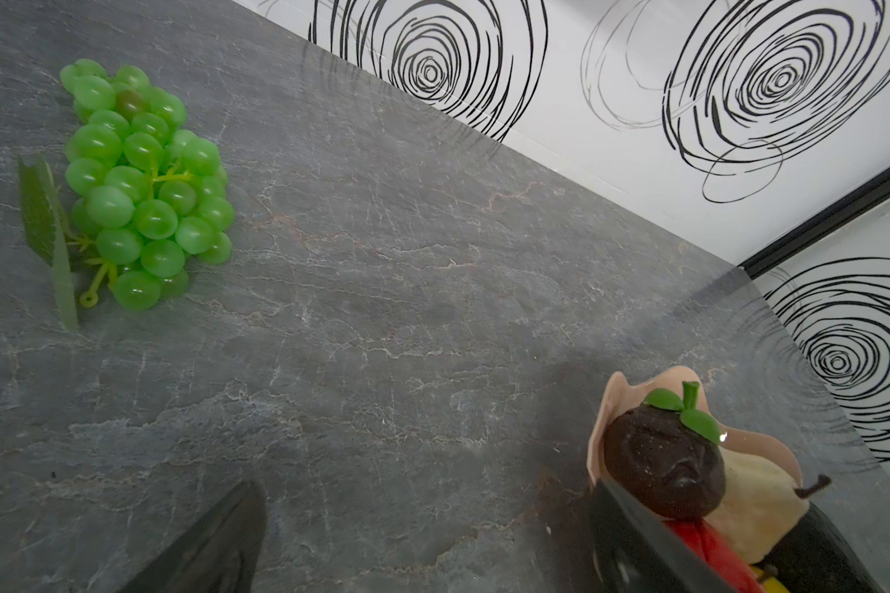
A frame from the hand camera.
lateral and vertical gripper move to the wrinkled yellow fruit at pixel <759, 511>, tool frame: 19.1 cm to the right / 11.7 cm down
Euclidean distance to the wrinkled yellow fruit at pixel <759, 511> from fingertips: 23.6 cm
